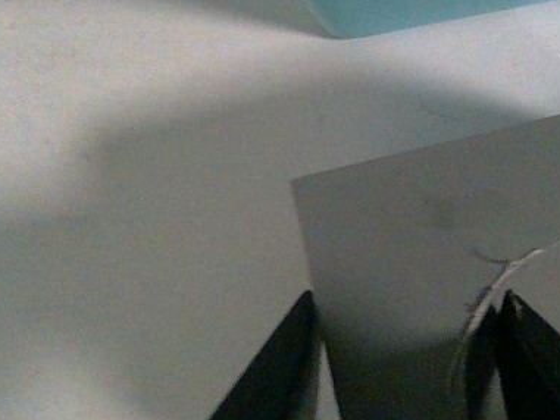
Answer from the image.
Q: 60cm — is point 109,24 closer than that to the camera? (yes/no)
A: Yes
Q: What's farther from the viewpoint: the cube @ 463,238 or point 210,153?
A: Point 210,153 is farther.
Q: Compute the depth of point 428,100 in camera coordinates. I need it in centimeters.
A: 19.7cm.
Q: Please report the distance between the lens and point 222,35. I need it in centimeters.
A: About 21.9cm.
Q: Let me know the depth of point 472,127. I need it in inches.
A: Roughly 7.6in.
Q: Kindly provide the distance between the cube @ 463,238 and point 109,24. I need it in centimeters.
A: Close to 18.4cm.
